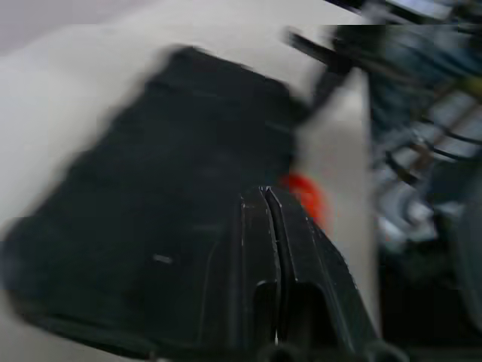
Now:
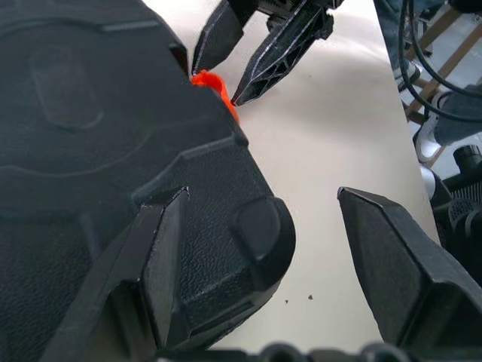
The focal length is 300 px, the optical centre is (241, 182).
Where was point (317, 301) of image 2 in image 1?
hidden
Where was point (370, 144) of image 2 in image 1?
[349, 197]
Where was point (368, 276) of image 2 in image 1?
on the gripper
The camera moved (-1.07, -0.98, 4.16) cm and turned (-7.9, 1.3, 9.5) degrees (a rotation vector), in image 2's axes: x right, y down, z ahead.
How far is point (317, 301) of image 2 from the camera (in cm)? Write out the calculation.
Same point in image 1: hidden, so can't triangulate
Estimated depth ≈ 16.0 cm
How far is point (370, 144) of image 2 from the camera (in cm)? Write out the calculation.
Same point in image 1: (349, 197)
Lens distortion: small
With the camera's turn undone = (349, 197) rotated by (7.9, -1.3, -9.5) degrees = (340, 138)
Disparity in x = 340 - 370 = -30 px
Pixels from centre = 340 - 241 = 99 px
Depth = (focal length · move right - pixels from centre · move ahead) / disparity = (300 · (-1.07) - 99 · 4.16) / (-30) = (-321 - 411.84) / (-30) = -732.84 / (-30) = 24.4 cm
